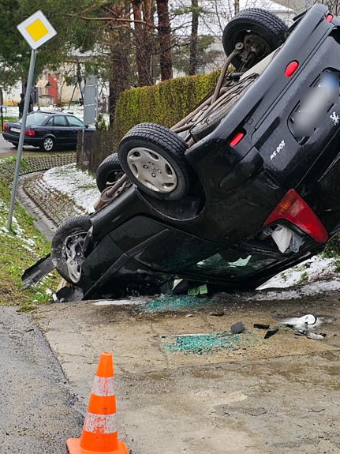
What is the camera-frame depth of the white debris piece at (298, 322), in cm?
558.2
